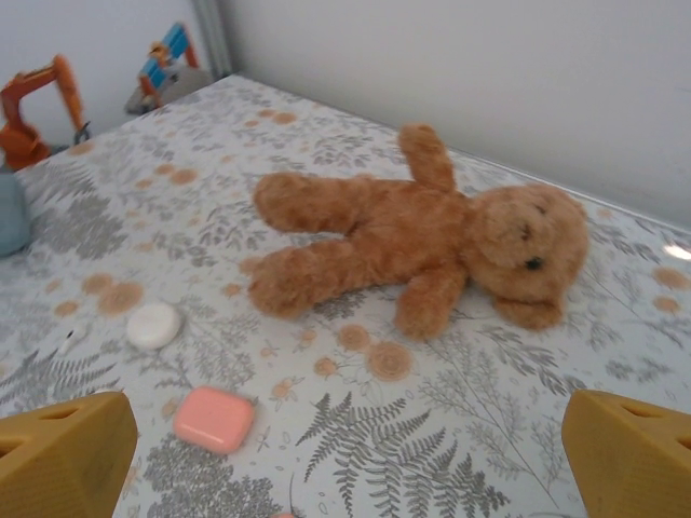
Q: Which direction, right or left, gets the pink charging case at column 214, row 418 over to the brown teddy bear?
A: Right
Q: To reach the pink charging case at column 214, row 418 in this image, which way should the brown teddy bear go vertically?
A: Down
